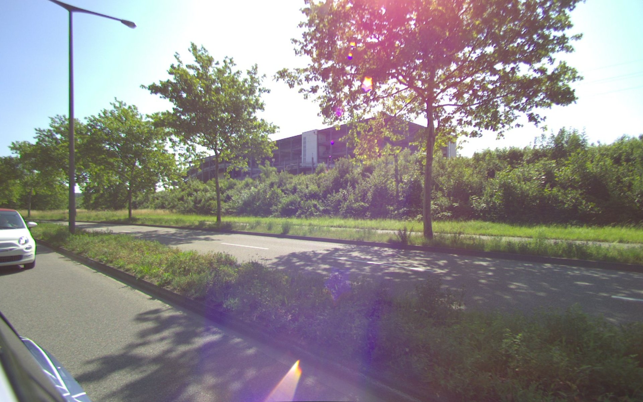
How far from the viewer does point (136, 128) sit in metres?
35.0

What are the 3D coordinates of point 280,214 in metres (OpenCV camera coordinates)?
(-3.79, 1.55, 35.51)

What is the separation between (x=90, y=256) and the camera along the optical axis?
9.03 m

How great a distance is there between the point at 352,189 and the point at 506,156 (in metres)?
13.8

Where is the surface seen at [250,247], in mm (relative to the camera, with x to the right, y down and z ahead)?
(-2367, 1659, 11923)

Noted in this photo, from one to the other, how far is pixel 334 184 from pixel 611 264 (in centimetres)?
2889

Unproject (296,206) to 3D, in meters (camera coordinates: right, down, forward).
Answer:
(-2.07, 0.67, 34.40)

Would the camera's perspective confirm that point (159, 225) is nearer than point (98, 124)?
Yes

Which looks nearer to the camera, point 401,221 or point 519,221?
point 519,221

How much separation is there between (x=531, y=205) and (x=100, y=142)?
33.9m

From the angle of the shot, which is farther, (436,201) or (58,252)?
(436,201)

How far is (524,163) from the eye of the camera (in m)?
25.3

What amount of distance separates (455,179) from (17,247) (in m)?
23.2

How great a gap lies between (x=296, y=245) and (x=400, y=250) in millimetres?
3852

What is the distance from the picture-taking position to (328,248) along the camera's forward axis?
11787 millimetres

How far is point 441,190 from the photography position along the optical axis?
27081mm

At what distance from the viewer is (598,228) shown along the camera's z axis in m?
16.0

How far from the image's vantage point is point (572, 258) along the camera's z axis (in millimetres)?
8135

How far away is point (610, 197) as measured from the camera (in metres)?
17.3

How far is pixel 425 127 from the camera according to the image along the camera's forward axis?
1440cm

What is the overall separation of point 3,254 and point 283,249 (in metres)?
7.45

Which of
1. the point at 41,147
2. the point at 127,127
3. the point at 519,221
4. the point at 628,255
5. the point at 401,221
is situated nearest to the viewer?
the point at 628,255

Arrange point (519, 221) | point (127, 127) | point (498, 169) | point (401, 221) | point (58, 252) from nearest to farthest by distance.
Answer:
point (58, 252) → point (519, 221) → point (401, 221) → point (498, 169) → point (127, 127)
